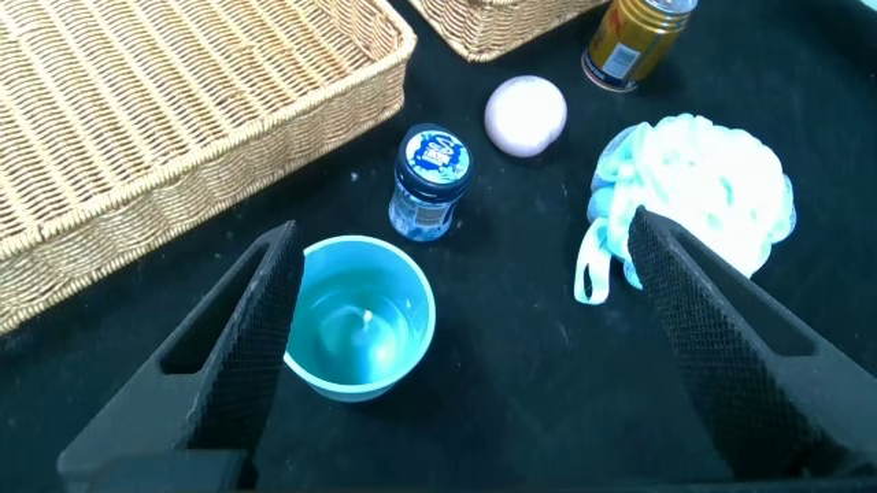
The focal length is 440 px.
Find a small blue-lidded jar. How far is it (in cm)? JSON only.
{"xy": [433, 163], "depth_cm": 27.5}
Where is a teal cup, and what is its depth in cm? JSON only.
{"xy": [363, 319], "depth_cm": 29.9}
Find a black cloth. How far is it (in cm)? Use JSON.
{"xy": [540, 403], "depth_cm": 30.1}
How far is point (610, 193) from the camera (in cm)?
32.1
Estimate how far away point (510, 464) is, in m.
0.281
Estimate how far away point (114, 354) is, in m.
0.273
